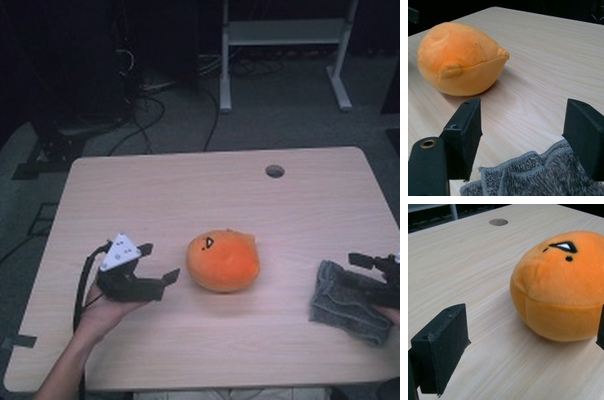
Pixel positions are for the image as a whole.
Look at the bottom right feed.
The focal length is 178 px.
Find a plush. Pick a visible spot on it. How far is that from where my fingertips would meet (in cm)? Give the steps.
Where the fingertips would meet: pixel (532, 314), depth ≈ 11.4 cm
Plush: pixel (573, 281), depth ≈ 15.2 cm
Forward = object depth − fingertip depth = 15.2 − 11.4 = 3.8 cm
Right of the fingertips ≈ 3.8 cm
Down from the fingertips ≈ -2.5 cm
Distance = √(forward² + right² + down²) = √(3.8² + 3.8² + (-2.5)²) = 5.9 cm
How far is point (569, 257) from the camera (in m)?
0.159
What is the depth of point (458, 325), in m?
0.083
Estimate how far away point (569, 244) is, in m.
0.166
